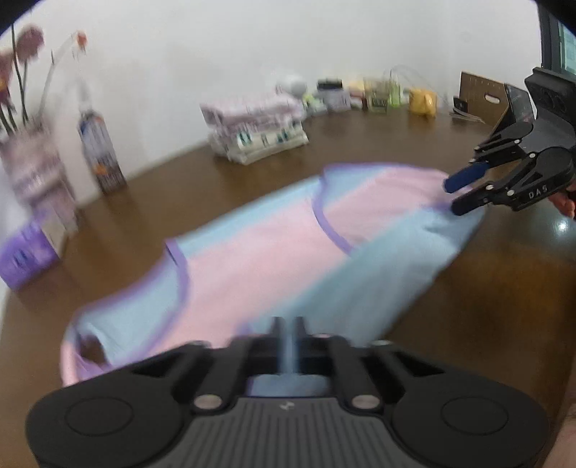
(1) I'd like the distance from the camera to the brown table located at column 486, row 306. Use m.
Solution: Approx. 0.190 metres.
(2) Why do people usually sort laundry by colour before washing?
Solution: So dye from darker clothes doesn't bleed onto lighter ones.
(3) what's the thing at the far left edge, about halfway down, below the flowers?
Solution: a small purple box
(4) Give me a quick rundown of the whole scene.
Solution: A pink and light blue garment with purple trim is spread out on a brown tabletop, with a black gripper in the foreground and another black robot gripper at the right touching the cloth. Along the far side of the table are a clear bottle, a stack of white and pink packages and various small items. The wall behind is pale.
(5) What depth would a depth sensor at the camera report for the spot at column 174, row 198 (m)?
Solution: Approx. 0.394 metres.
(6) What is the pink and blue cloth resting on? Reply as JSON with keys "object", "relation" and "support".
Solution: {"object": "pink and blue cloth", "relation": "on", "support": "brown table"}
